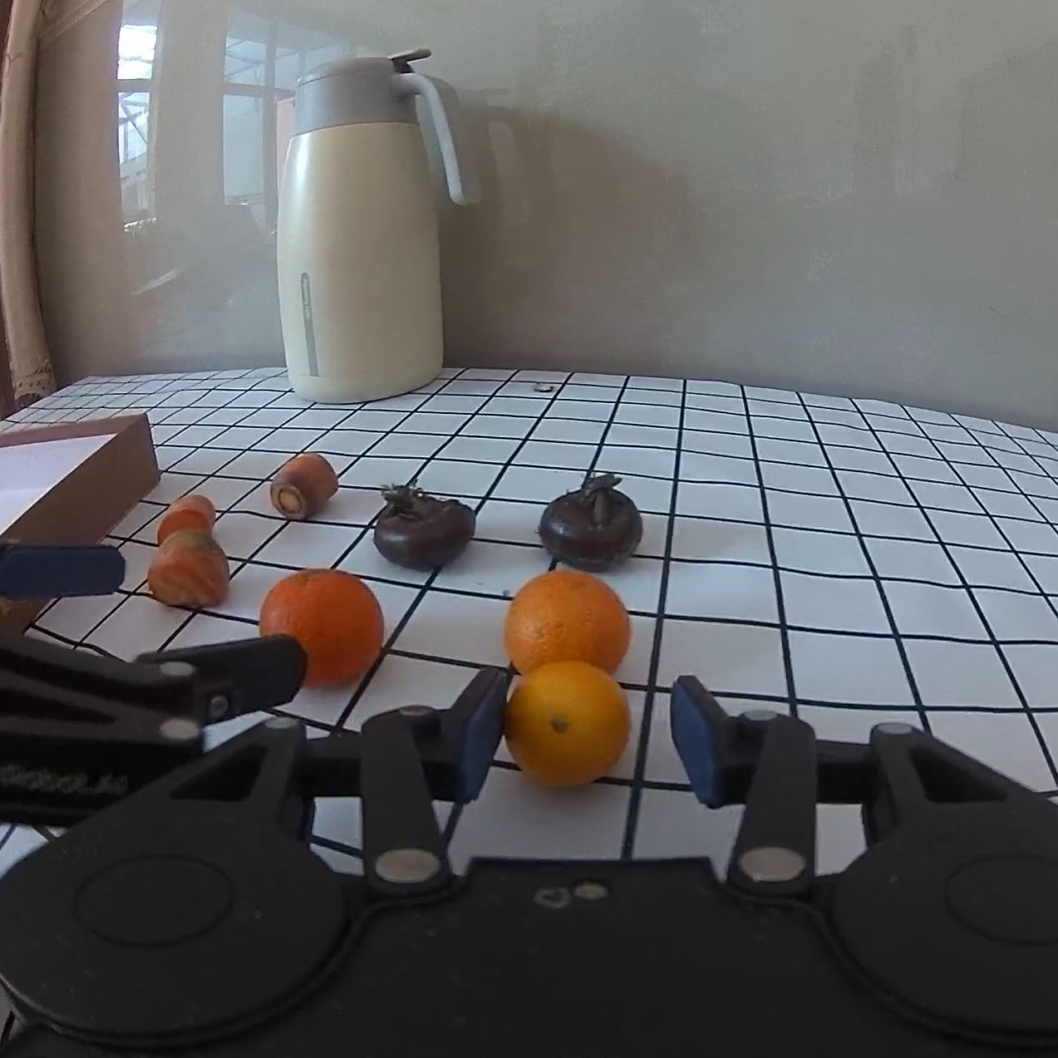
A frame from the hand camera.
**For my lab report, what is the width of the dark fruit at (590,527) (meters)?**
My estimate is 0.039 m.

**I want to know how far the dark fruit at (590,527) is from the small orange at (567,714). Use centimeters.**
They're about 12.8 cm apart.

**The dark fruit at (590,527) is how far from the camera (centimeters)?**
About 24.7 cm from the camera.

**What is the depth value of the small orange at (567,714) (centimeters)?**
Somewhere near 12.7 cm.

